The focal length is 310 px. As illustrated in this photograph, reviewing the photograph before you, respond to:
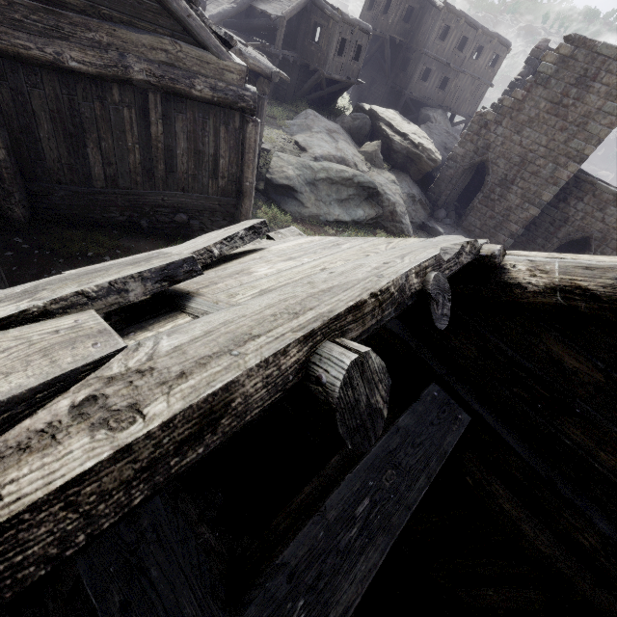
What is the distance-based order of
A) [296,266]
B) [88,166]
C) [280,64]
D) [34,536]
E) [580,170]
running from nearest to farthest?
[34,536]
[296,266]
[88,166]
[580,170]
[280,64]

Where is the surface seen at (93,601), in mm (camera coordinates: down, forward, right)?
(1148, 1210, -841)

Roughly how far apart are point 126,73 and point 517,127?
18.8m

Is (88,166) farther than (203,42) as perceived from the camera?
Yes

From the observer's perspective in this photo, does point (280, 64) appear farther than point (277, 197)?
Yes

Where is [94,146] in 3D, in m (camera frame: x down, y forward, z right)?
(-3.29, 6.24, -4.32)

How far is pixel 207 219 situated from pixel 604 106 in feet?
61.5

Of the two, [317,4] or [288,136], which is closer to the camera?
[288,136]

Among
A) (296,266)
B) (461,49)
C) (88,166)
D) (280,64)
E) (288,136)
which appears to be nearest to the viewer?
(296,266)

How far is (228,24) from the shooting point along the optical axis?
774 inches

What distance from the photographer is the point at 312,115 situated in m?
18.1

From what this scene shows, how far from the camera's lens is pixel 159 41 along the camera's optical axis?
5.68 m

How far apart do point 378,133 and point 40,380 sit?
23.3 m

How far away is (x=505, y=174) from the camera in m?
17.5

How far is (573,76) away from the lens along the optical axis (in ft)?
47.8

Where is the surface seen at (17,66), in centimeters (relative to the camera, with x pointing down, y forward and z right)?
(-408, 519, -489)

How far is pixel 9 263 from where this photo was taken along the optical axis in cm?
610

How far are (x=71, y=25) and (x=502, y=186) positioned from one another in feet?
65.0

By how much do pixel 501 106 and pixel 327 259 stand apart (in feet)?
67.0

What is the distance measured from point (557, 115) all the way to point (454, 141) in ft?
29.0

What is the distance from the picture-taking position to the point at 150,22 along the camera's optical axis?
552 cm

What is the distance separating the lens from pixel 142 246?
295 inches

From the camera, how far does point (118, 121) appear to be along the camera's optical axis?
6.14 metres
